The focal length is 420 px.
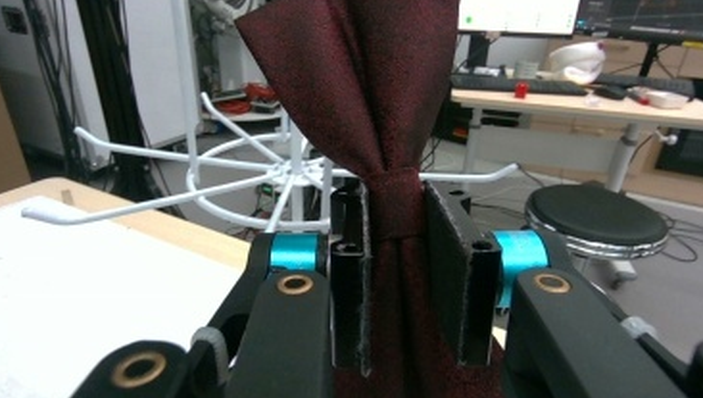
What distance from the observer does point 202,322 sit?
14.96 inches

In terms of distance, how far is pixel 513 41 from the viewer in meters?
1.616

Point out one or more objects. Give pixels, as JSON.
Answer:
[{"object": "dark red bow tie", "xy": [369, 97]}]

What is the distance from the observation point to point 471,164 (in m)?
1.820

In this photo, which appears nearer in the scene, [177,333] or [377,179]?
[377,179]

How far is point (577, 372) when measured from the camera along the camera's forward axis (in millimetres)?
51

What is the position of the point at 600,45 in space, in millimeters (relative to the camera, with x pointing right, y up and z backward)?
(901, 557, -1504)

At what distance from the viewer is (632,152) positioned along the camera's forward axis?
1.605 meters

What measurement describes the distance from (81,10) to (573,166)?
1.776 meters

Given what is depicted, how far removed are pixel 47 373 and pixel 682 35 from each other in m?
1.857

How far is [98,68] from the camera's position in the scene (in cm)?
121.5

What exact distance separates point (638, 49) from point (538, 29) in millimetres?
492

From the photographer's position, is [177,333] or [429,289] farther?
[177,333]

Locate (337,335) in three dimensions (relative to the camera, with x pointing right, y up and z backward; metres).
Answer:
(-0.003, -0.028, -0.085)

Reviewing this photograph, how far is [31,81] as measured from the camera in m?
1.790

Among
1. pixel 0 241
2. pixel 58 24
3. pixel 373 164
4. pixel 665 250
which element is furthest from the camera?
pixel 665 250

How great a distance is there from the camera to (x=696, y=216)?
2.092 m

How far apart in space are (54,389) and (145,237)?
217 millimetres
